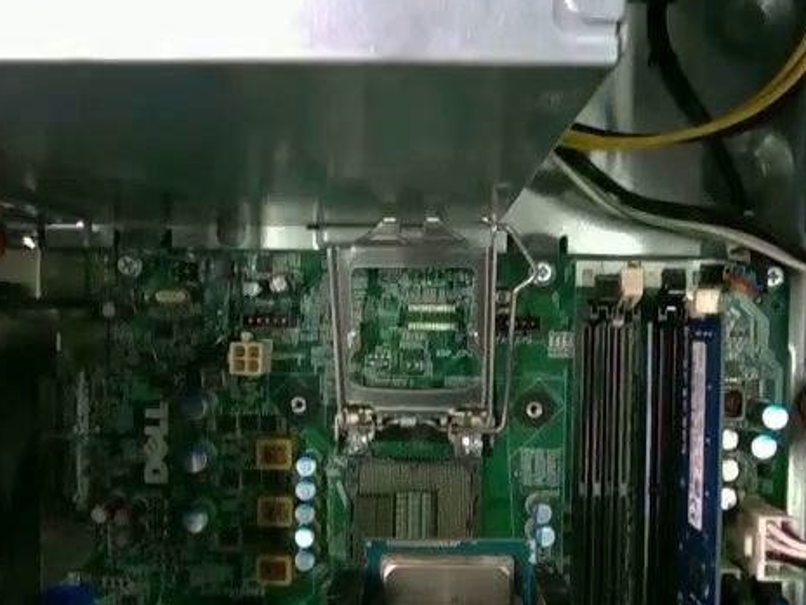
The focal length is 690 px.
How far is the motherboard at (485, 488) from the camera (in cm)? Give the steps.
Actual size ≈ 23.5 cm
Edges: (56, 488), (784, 488)
Size in pixels = 784 − 56 = 728 px
Distance = focal length × actual size / size in pixels = 690 × 23.5 / 728 = 22.3 cm
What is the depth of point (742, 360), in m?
0.218
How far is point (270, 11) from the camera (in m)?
0.078
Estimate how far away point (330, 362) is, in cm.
22.1
